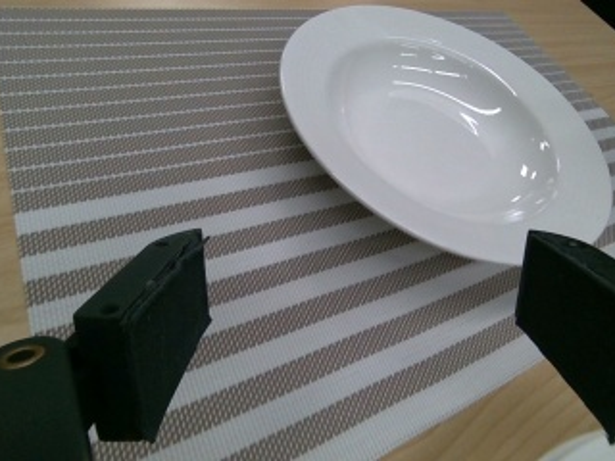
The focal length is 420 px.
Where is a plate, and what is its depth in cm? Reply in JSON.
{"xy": [435, 125], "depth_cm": 28.9}
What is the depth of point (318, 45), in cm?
25.0
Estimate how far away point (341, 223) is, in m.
0.224
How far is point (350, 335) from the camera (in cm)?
19.0
